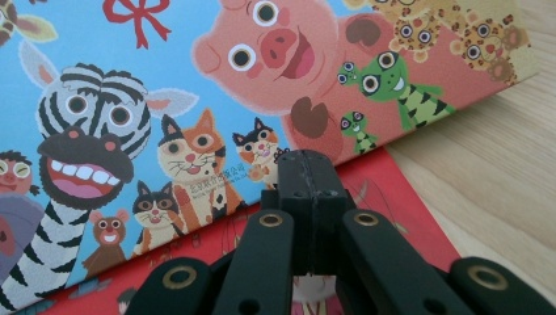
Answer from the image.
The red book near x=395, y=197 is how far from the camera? 4.2 inches
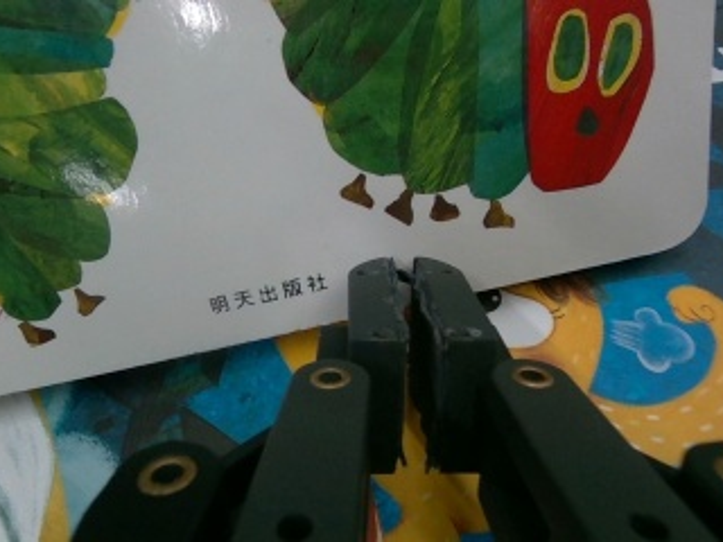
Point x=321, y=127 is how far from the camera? 3.9 inches
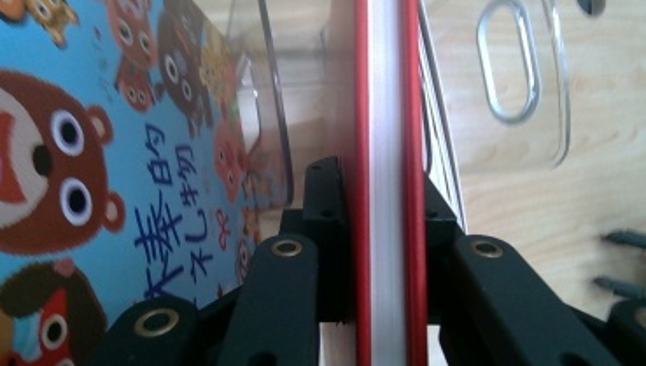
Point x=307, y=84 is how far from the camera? 12.6 inches
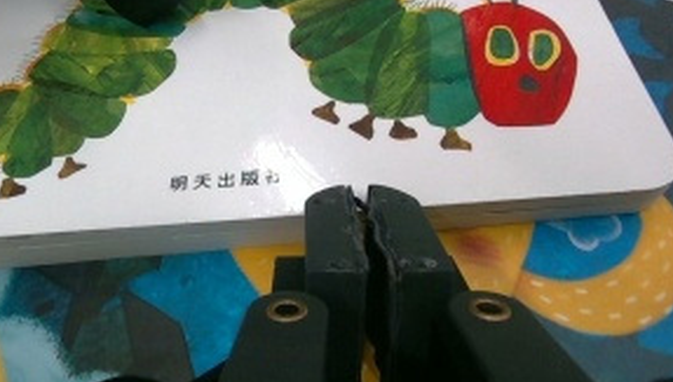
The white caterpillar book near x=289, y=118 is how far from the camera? 4.3 inches
